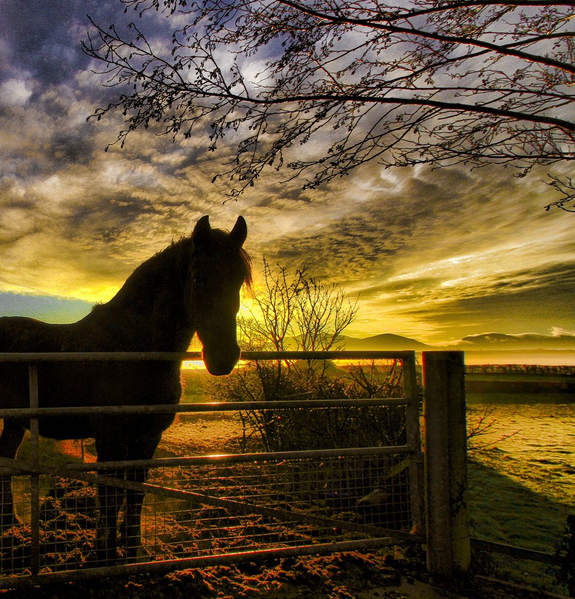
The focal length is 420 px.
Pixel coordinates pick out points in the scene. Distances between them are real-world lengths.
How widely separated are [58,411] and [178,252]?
122 cm

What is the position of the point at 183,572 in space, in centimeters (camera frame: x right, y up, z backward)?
(-67, -175, -261)

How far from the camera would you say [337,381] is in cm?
551

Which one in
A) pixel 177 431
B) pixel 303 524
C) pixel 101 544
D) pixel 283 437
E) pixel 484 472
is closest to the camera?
pixel 101 544

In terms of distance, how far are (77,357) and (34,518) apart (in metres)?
0.95

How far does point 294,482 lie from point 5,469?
172cm

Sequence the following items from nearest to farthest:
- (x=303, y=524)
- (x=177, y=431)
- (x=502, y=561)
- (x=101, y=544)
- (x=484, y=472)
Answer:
(x=101, y=544) → (x=303, y=524) → (x=502, y=561) → (x=484, y=472) → (x=177, y=431)

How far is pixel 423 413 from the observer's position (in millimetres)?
2930

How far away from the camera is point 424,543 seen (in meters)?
2.92

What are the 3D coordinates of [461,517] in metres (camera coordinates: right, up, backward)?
(1.15, -1.45, -2.79)

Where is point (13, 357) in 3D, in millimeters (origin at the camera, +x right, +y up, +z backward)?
(-1568, -333, -2327)

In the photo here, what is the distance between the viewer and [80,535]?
3234 millimetres

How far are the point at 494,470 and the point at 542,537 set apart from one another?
3235mm

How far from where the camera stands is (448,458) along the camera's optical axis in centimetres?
281

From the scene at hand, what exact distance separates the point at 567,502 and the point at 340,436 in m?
4.45

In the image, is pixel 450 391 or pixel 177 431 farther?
pixel 177 431

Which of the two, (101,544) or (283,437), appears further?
(283,437)

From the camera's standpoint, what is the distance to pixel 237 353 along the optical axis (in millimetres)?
2506

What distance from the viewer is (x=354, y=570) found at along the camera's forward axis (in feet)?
8.93

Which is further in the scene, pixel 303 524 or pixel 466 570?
pixel 303 524

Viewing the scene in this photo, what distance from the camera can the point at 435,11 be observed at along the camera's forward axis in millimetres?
4063

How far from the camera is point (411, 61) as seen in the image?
4187 mm

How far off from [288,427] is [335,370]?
1.02 m
